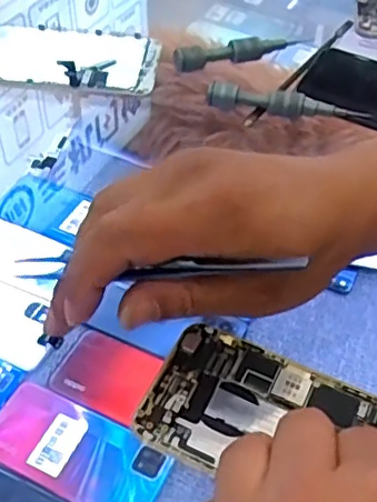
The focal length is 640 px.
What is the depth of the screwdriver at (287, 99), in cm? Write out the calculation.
Opposite edges: (207, 93), (368, 114)
Actual size parallel to the image plane: about 11.4 cm
Apparent size = sqrt((368 - 207)^2 + (114 - 93)^2) = 162 px
Distance = focal length * actual size / apparent size = 640 * 11.4 / 162 = 45.0 cm
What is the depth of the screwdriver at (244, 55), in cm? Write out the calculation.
Opposite edges: (173, 62), (301, 42)
Actual size parallel to the image plane: about 9.8 cm
Apparent size = sqrt((301 - 173)^2 + (62 - 42)^2) = 130 px
Distance = focal length * actual size / apparent size = 640 * 9.8 / 130 = 48.2 cm
